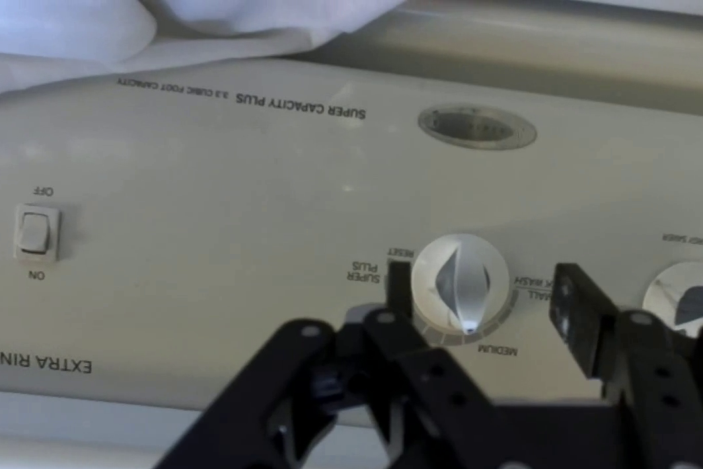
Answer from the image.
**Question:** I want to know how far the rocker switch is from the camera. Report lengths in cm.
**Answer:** 19.0 cm

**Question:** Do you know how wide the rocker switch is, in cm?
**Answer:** 1.6 cm

